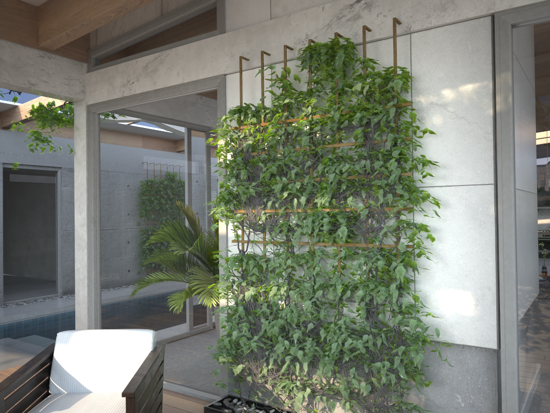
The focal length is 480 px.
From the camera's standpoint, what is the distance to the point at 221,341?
3617mm

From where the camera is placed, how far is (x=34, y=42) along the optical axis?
14.5 feet

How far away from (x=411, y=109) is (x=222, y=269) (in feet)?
6.28

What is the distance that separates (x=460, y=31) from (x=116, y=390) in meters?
3.06

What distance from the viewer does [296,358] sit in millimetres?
3274

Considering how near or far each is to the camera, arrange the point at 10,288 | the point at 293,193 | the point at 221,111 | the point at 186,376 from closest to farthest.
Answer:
the point at 293,193 → the point at 221,111 → the point at 186,376 → the point at 10,288

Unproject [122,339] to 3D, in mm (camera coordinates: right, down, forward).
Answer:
(-1010, 878, 3160)

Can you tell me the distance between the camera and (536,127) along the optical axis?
262 cm

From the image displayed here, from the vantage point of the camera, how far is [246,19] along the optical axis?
147 inches

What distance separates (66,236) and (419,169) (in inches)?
318

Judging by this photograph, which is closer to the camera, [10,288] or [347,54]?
[347,54]

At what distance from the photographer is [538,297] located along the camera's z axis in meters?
2.61

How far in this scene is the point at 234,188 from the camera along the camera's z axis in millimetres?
3553

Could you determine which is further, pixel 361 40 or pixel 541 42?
pixel 361 40

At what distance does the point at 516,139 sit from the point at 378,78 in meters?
0.86

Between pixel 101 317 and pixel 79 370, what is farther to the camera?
pixel 101 317

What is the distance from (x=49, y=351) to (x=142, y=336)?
2.03 ft

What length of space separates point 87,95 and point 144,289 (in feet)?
6.72

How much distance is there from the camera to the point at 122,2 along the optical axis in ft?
12.3

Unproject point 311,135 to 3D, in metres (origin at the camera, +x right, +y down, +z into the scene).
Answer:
(0.25, -0.48, 3.23)

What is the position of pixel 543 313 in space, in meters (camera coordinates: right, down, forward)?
(1.46, 0.58, 2.59)

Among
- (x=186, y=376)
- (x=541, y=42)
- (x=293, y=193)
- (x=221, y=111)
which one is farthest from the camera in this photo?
(x=186, y=376)

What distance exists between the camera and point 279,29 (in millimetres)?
3509
